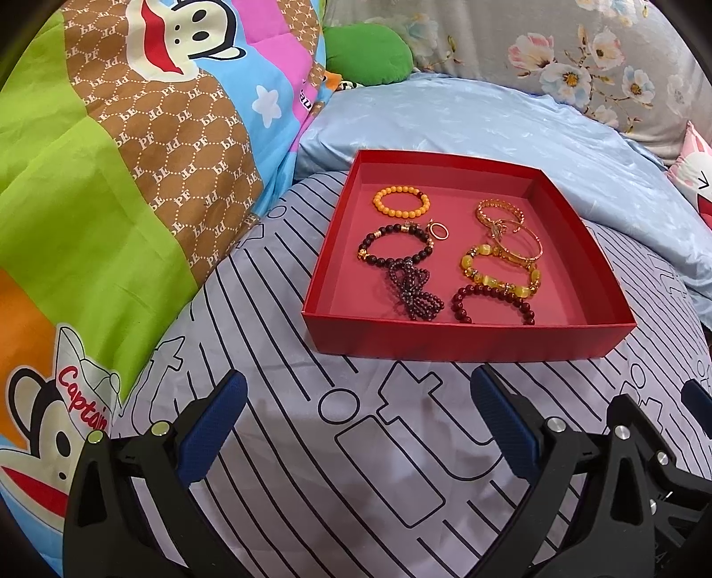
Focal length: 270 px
Of the spot at (216,400) and the spot at (304,352), the lower depth value goes to the spot at (216,400).
In this photo, of the spot at (313,508) and the spot at (373,164), the one closer to the camera is the spot at (313,508).
Measured from the camera, the spot at (370,456) is 14.0 cm away.
In this image, the depth of the spot at (317,475) is roughly 13.4 cm.
